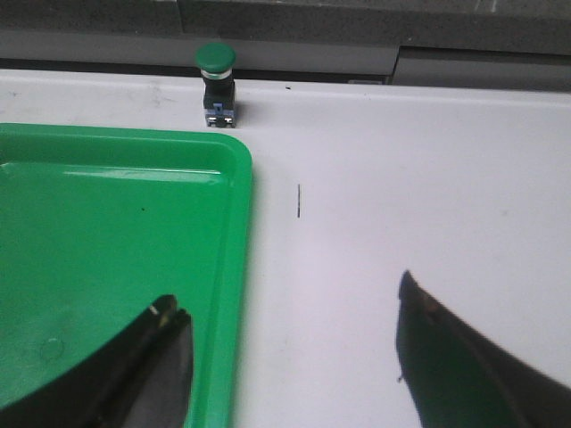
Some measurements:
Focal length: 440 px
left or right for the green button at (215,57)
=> Left, that's it.
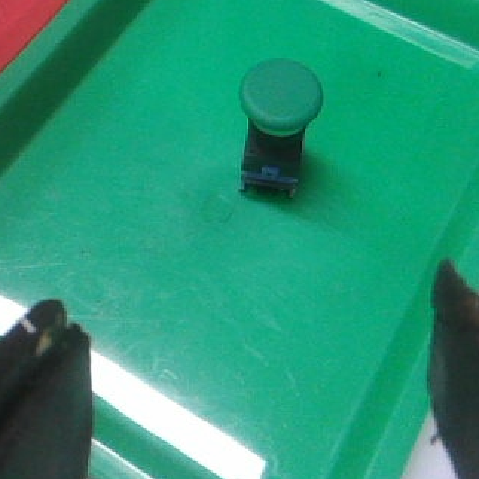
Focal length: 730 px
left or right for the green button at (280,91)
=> Right, that's it.
